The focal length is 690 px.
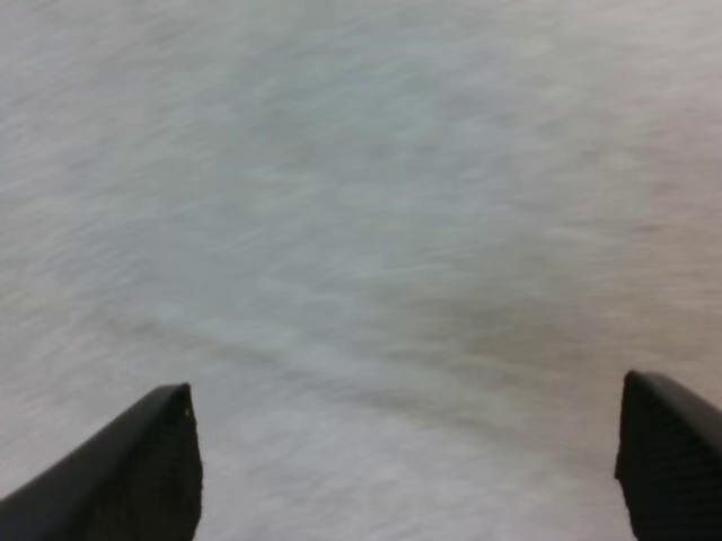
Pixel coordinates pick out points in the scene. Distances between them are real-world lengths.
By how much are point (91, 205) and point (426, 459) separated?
0.685 feet

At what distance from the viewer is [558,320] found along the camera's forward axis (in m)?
0.314

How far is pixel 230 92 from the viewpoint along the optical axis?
0.348m

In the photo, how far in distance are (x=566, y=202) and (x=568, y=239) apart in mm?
17

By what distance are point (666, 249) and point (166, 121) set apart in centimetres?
24.9

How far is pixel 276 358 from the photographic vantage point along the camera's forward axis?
33.0 cm

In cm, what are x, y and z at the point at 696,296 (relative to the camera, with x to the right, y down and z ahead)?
(14.5, 0.7, 30.7)

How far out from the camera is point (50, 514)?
7.3 centimetres

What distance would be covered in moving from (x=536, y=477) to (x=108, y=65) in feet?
0.961

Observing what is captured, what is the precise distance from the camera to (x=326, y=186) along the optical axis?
1.102 ft

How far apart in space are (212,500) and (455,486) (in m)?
0.114

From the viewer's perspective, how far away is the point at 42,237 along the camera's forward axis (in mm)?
352

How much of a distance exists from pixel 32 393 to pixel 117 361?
0.154ft

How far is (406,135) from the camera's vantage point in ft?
1.093

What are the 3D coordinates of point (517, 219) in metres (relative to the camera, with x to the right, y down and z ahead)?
(0.069, -0.029, 0.322)

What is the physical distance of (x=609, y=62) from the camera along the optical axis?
32.4 cm

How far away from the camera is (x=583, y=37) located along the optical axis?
0.327 meters

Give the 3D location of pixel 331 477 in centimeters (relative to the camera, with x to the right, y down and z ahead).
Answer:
(-1.8, 9.2, 32.1)
